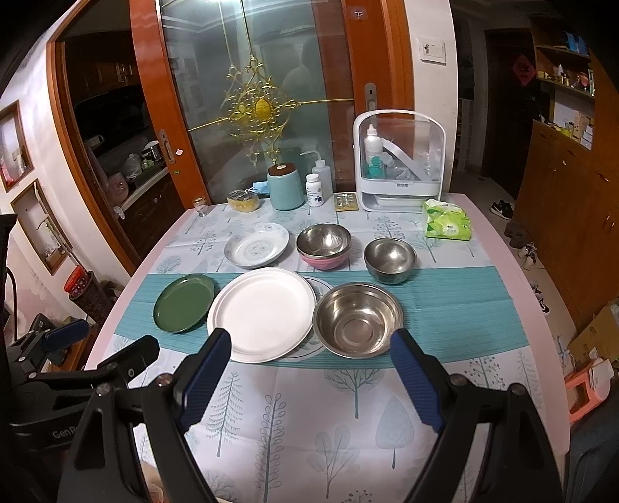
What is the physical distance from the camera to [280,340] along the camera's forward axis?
41.8 centimetres

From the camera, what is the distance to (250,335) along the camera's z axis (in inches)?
17.10

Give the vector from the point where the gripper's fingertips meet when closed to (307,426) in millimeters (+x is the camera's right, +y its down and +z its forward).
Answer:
(-6, 206, 170)

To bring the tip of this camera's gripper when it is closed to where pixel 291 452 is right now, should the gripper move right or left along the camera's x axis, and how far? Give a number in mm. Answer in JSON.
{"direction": "left", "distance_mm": 29}

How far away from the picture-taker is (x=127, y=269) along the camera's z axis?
1229 mm

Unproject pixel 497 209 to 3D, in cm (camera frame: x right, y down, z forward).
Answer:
(185.8, -56.3, 176.6)

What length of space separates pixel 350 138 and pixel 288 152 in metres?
0.218

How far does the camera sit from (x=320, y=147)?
742 millimetres

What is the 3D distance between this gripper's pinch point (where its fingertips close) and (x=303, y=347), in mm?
296

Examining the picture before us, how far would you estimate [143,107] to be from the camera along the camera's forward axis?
59.96 inches

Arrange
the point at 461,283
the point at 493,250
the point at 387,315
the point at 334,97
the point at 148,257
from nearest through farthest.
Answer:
the point at 387,315, the point at 461,283, the point at 493,250, the point at 334,97, the point at 148,257

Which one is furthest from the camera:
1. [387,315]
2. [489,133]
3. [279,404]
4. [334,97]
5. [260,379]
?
[489,133]

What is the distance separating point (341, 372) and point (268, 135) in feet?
2.420

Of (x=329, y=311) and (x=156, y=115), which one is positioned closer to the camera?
(x=329, y=311)

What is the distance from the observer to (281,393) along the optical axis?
345 millimetres

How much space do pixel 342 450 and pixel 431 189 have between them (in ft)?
2.107

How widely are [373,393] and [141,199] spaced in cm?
177.7

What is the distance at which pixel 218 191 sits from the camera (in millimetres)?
874

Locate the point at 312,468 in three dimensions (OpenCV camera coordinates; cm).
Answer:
(0.2, 29.0, 24.8)

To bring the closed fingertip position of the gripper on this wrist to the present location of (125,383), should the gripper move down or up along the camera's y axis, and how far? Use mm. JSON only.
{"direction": "down", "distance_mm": 24}

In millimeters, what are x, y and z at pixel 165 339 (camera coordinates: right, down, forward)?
(-325, 163, 441)

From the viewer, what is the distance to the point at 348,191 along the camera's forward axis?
84.3 centimetres

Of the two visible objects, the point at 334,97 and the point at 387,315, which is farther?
the point at 334,97

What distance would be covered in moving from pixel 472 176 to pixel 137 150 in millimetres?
3884

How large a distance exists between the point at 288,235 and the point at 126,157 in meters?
1.623

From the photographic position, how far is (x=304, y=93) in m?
0.608

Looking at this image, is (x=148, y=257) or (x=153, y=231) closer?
(x=148, y=257)
